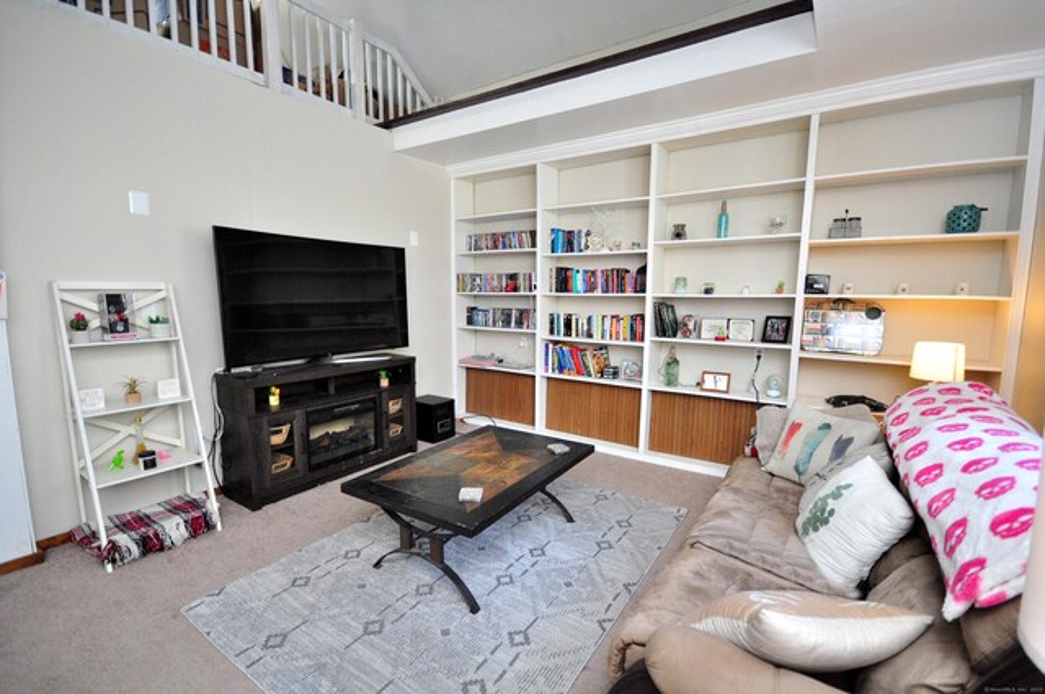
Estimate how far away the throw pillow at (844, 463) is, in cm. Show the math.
Opposite edges: (798, 501), (893, 461)
Physical size ≈ 40.1 cm
Apparent size = sqrt((893 - 798)^2 + (501 - 461)^2) = 103 px
Focal length ≈ 470 px
Distance = focal length * physical size / apparent size = 470 * 40.1 / 103 = 183.0 cm
